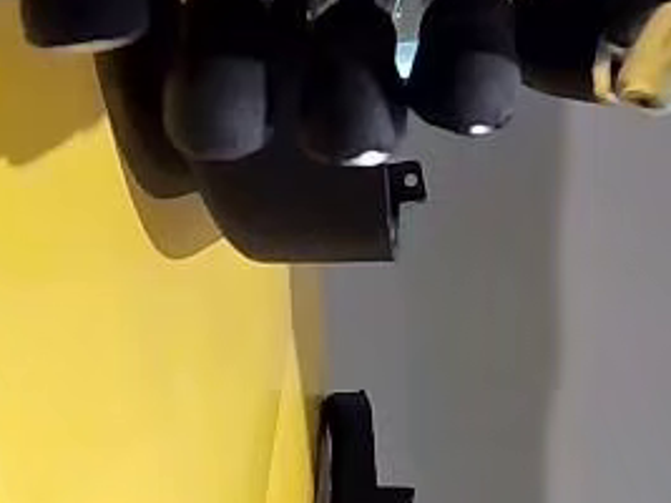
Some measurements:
1. Ranking the point at column 224, row 308 and the point at column 49, row 207 by distance from the camera, which comes out farther?
A) the point at column 49, row 207
B) the point at column 224, row 308
B
2. What's the distance to the point at column 16, row 398 from the camera position?
A) 3.7in
B) 1.9in
A
3. depth of the point at column 229, row 325
A) 8.1in
B) 12.4in
C) 5.3in
A
4. So how far away from us is the point at column 373, row 104 in this picture?
A) 1.4in
B) 3.8in
C) 1.9in
D) 2.7in
B
5. What's the z-distance of the point at column 255, row 345 from the camera?
A) 9.5in
B) 31.6in
C) 14.2in
D) 21.1in
A
6. At what distance from the camera does the point at column 43, row 86 appear?
A) 1.2in
B) 0.7in
C) 3.7in
D) 2.1in
C
